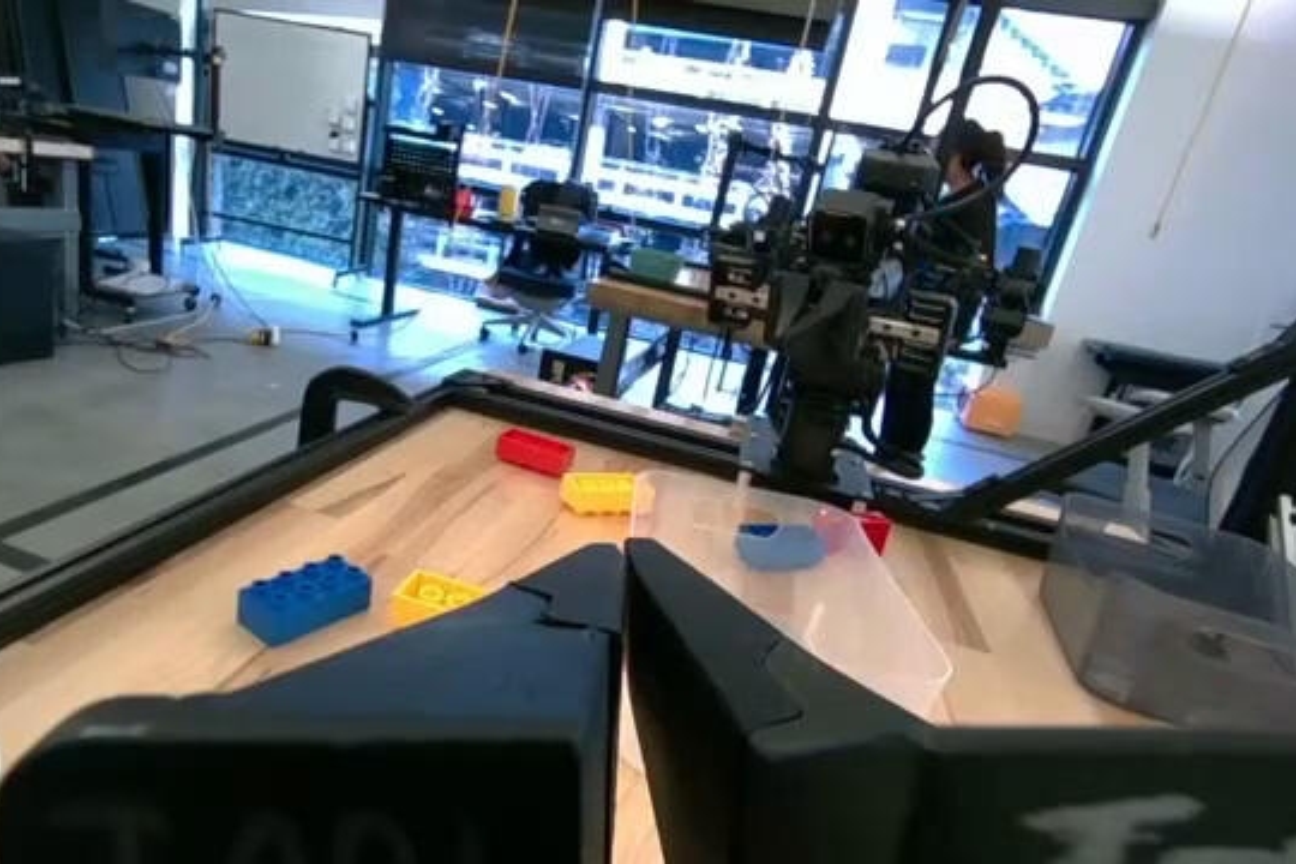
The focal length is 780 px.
(1) Approaching the yellow block @ (596, 493) to sweep it apart from the blue block @ (296, 601): come at it from the right or left, in camera terms?
Solution: left
(2) Compared with the blue block @ (296, 601), does the red block @ (526, 452) have more room between it and the photo's bottom edge?
Solution: yes
(3) Listing the blue block @ (296, 601) and the red block @ (526, 452) by position from left to right, someone accidentally reversed the order. Which ended up first, the blue block @ (296, 601) or the red block @ (526, 452)?
Solution: the red block
(4) After turning the picture upside down, would the blue block @ (296, 601) end up nearer the top edge than the red block @ (526, 452)?
Solution: yes
